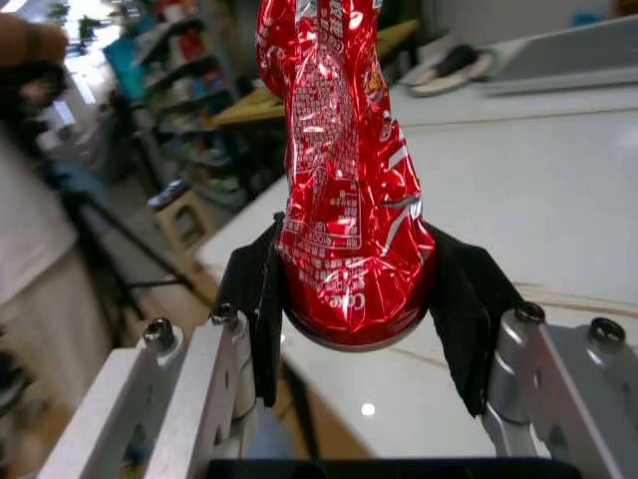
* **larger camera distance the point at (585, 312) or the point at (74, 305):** The point at (74, 305)
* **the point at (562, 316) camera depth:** 26.7 centimetres
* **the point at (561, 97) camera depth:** 49.8 centimetres
